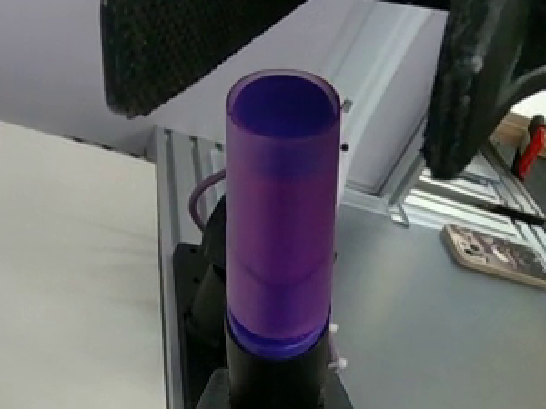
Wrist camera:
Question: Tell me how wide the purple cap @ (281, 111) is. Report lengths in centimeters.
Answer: 1.4 centimeters

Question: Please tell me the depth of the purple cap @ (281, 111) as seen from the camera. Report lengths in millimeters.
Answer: 88 millimeters

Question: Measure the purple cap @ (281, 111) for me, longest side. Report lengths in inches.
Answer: 1.6 inches

